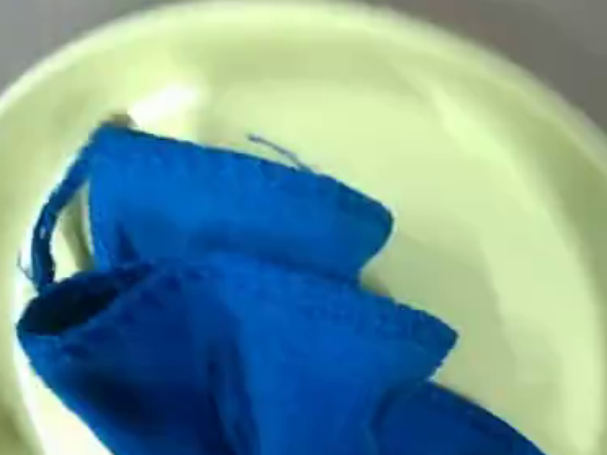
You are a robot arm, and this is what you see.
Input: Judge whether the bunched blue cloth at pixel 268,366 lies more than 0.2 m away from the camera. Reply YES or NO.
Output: NO.
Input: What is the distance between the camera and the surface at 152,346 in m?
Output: 0.113 m, roughly.
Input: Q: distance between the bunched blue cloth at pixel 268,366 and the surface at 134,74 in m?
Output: About 0.066 m apart.
